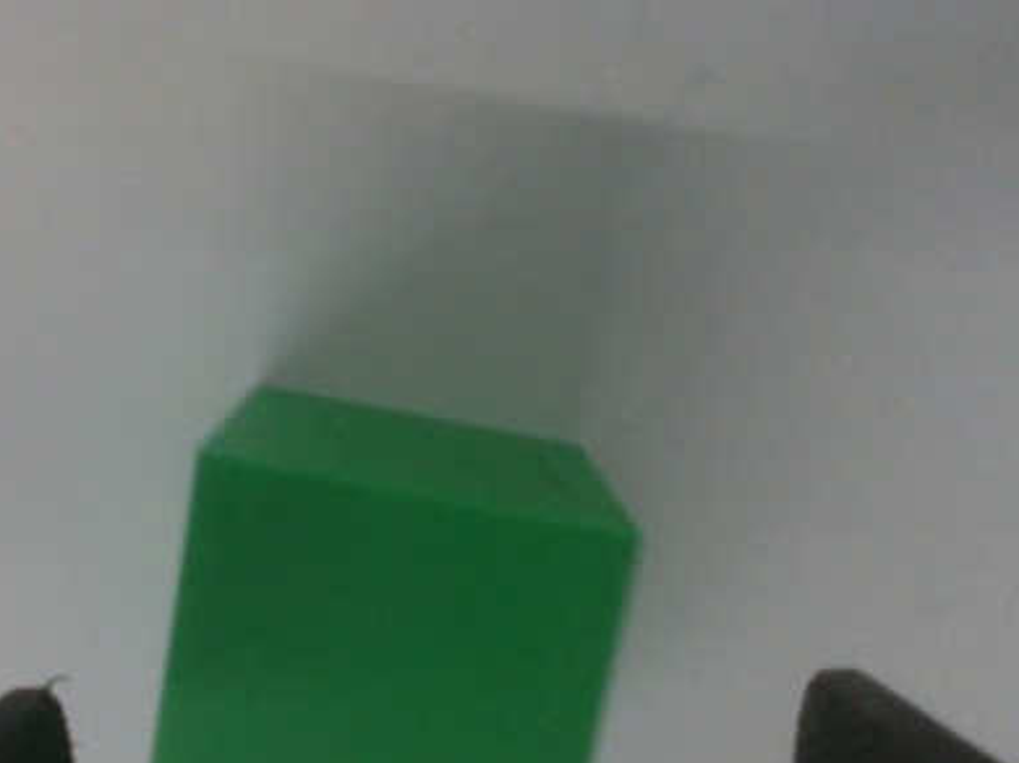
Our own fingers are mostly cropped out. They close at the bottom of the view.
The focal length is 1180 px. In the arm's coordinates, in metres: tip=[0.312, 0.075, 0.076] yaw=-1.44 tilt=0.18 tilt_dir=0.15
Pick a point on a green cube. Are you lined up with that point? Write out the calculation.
Green cube: at (388, 685)
Where the gripper would land: (438, 711)
Gap right in the picture ≈ -0.006 m
Gap up in the picture ≈ 0.003 m
Picture right, in the arm's axes = (cos(yaw), sin(yaw)) = (cos(-1.44), sin(-1.44)) = (0.130, -0.991)
Picture up, in the arm's axes = (-sin(yaw), cos(yaw)) = (0.991, 0.130)
Move = gap right × picture right + gap up × picture up = -0.006 × (0.130, -0.991) + 0.003 × (0.991, 0.130) = (0.002, 0.006) m
Goal = tip + move = (0.312, 0.075) + (0.002, 0.006) = (0.314, 0.081) m
Distance to move = √(0.002² + 0.006²) = 0.006 m
Lined up (within 0.02 m)? 0.006 < 0.02, so yes
